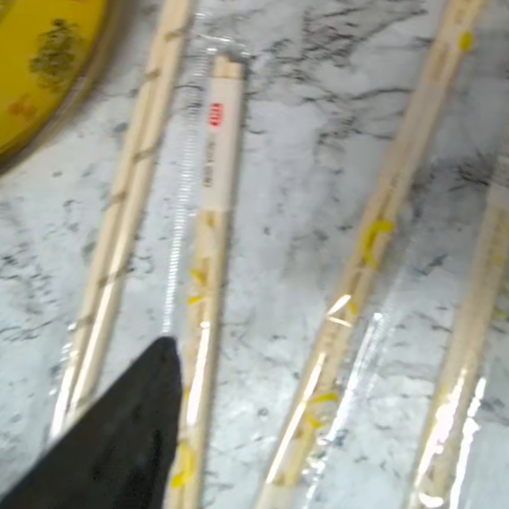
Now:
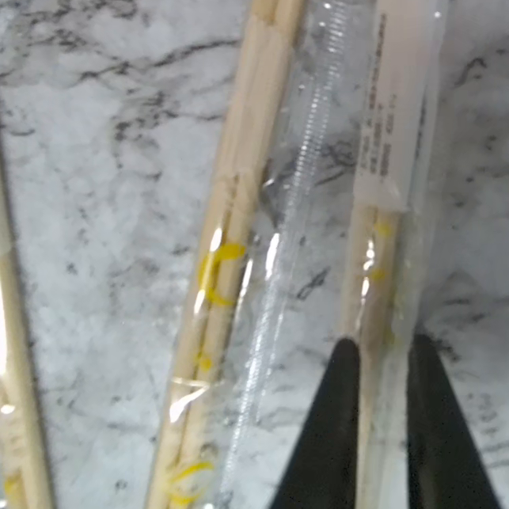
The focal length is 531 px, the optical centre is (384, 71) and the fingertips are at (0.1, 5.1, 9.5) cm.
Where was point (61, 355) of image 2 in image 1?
[243, 296]
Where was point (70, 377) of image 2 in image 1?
[245, 315]
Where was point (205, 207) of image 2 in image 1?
[368, 197]
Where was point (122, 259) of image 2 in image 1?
[303, 228]
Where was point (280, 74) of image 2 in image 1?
[436, 114]
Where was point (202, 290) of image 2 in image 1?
[358, 253]
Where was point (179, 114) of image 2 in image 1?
[362, 132]
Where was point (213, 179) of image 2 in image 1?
[378, 178]
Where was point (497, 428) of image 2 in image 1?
out of view
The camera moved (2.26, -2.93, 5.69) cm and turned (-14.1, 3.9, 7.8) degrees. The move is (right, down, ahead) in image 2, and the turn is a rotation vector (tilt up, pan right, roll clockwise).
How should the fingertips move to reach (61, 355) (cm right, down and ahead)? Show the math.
Match in image 1: (243, 296)
Lens distortion: small
Without the rotation = (243, 296) rotated by (14.1, -3.9, -7.8) degrees = (237, 175)
Parallax in y = 175 - 355 = -180 px
Pixels from centre = 175 - 71 = 104 px
Depth = (focal length * move down - pixels from centre * move ahead) / parallax = (531 * (-2.93) - 104 * 5.69) / (-180) = (-1555.83 - 591.76) / (-180) = -2147.59 / (-180) = 11.9 cm
Right of the camera: about -7.2 cm
Down from the camera: about 5.9 cm
From the fingertips = (right, down, depth) - fingertips = (-7.2, 5.9, 11.9) - (0.1, 5.1, 9.5) = (-7.3, 0.8, 2.4) cm
Would closing now pinch that exact spot? no
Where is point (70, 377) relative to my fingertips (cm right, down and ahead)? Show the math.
Match in image 1: (245, 315)
Lens distortion: small
Without the rotation = (245, 315) rotated by (14.1, -3.9, -7.8) degrees = (242, 191)
Parallax in y = 191 - 377 = -186 px
Pixels from centre = 191 - 71 = 120 px
Depth = (focal length * move down - pixels from centre * move ahead) / parallax = (531 * (-2.93) - 120 * 5.69) / (-186) = (-1555.83 - 682.8) / (-186) = -2238.63 / (-186) = 12.0 cm
Right of the camera: about -7.1 cm
Down from the camera: about 6.5 cm
From the fingertips = (right, down, depth) - fingertips = (-7.1, 6.5, 12.0) - (0.1, 5.1, 9.5) = (-7.2, 1.4, 2.5) cm
Would closing now pinch that exact spot? no
